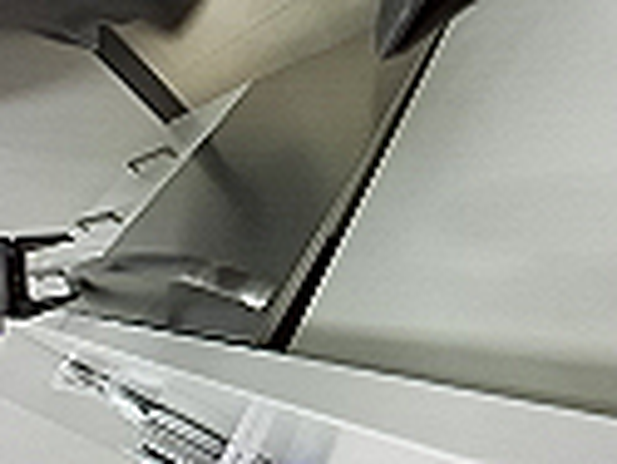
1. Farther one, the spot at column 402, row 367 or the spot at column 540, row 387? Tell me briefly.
The spot at column 402, row 367 is more distant.
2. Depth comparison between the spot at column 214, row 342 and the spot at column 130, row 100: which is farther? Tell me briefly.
I'd go with the spot at column 130, row 100.
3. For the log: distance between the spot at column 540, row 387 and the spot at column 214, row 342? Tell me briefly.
Best guess: 11.7 inches.
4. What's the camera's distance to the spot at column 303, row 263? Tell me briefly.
Somewhere near 18.7 inches.
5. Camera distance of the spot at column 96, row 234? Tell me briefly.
Close to 43.9 inches.
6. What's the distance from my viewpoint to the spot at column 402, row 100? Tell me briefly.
The depth is 24.6 inches.
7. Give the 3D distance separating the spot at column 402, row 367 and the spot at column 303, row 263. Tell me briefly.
Best guess: 6.8 inches.
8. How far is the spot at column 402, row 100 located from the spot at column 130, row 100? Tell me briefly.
Just about 44.2 inches.
